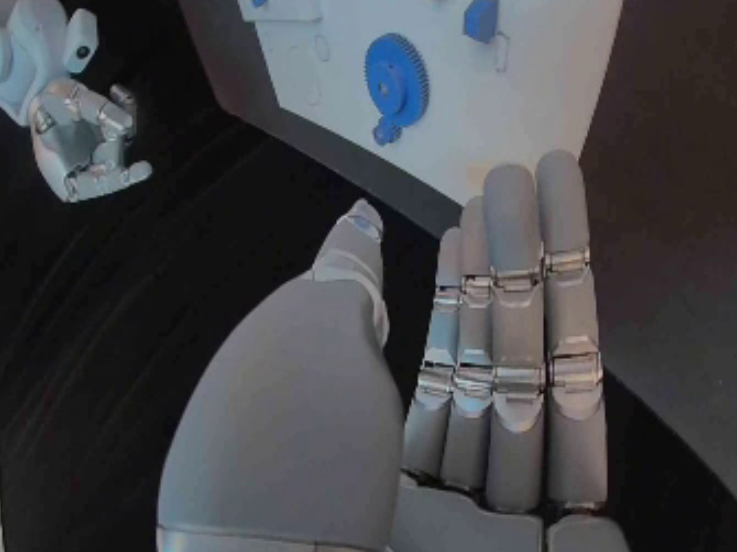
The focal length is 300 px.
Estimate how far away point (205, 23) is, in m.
0.382
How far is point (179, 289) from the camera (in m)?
0.752
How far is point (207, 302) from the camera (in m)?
0.715
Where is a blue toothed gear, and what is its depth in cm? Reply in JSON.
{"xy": [394, 73], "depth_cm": 19.0}
